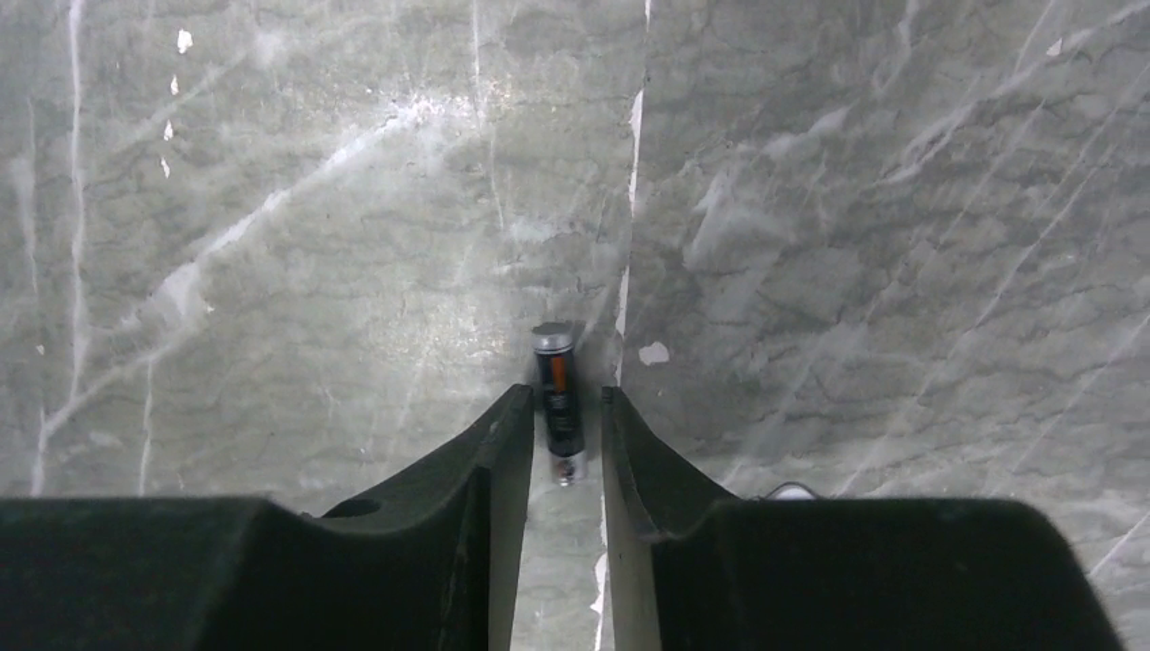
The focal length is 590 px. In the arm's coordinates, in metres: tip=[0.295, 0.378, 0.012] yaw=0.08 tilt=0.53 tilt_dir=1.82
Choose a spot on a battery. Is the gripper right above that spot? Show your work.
Battery: pixel (552, 342)
Spot straight below the gripper: (563, 396)
Error right in the image: about -0.002 m
Error up in the image: about 0.014 m
Image right, in the arm's axes = (cos(yaw), sin(yaw)) = (cos(0.08), sin(0.08)) = (0.997, 0.080)
Image up, in the arm's axes = (-sin(yaw), cos(yaw)) = (-0.080, 0.997)
Move = error right * image right + error up * image up = -0.002 * (0.997, 0.080) + 0.014 * (-0.080, 0.997) = (-0.003, 0.014) m
New position = tip + move = (0.295, 0.378) + (-0.003, 0.014) = (0.292, 0.392) m
Distance to move = sqrt((-0.003)^2 + 0.014^2) = 0.014 m
Lined up (within 0.02 m)? 0.014 < 0.02, so yes
